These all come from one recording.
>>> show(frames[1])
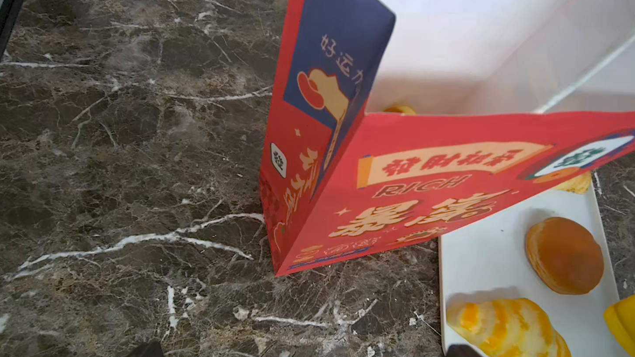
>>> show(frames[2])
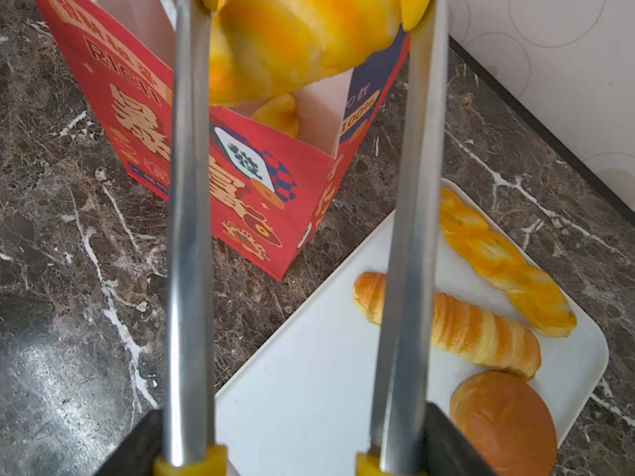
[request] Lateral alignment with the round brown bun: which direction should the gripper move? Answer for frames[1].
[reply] Right.
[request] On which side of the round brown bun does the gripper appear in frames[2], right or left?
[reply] Left.
